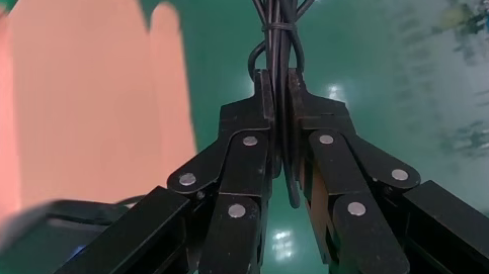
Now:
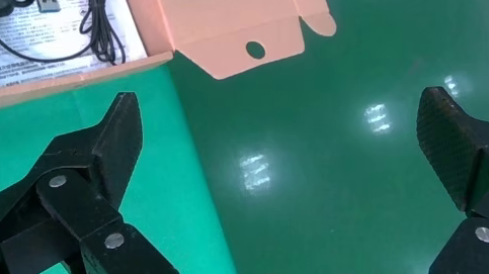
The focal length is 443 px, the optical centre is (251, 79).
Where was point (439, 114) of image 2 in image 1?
on the gripper
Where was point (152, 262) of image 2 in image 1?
on the gripper
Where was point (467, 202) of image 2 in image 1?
on the gripper
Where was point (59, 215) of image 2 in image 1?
on the gripper
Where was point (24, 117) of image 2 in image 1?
out of view
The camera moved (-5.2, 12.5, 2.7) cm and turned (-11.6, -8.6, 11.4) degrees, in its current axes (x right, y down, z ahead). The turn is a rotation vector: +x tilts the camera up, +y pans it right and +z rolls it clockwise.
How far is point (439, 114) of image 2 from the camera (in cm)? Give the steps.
Same point in image 1: it moves with the camera, so can't triangulate
Depth ≈ 13.5 cm
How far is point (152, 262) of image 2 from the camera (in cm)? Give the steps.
Same point in image 1: it moves with the camera, so can't triangulate
Depth ≈ 7.7 cm
